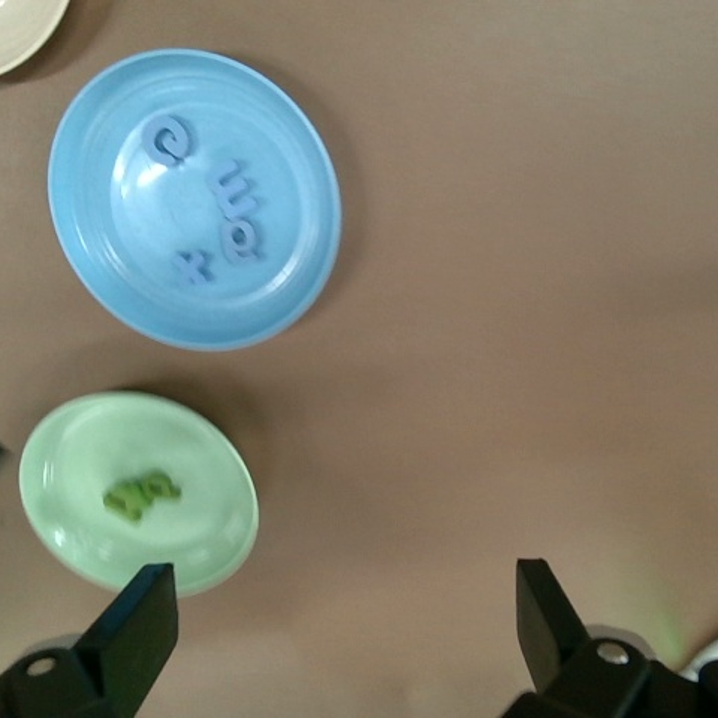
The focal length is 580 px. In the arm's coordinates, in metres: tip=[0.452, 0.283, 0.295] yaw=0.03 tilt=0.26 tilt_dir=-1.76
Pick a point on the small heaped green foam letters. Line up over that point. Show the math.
Small heaped green foam letters: at (144, 492)
Where the gripper would land: (388, 299)
Offset right in the image ~ -0.207 m
Offset up in the image ~ -0.162 m
Image right, in the arm's axes = (cos(yaw), sin(yaw)) = (cos(0.03), sin(0.03)) = (1.000, 0.030)
Image up, in the arm's axes = (-sin(yaw), cos(yaw)) = (-0.030, 1.000)
Move = offset right * image right + offset up * image up = -0.207 * (1.000, 0.030) + (-0.162) * (-0.030, 1.000) = (-0.202, -0.168) m
New position = tip + move = (0.452, 0.283) + (-0.202, -0.168) = (0.250, 0.115) m
Length of the move = sqrt((-0.202)**2 + (-0.168)**2) = 0.263 m
Lined up before the move (within 0.02 m)? 0.263 >= 0.02, so no
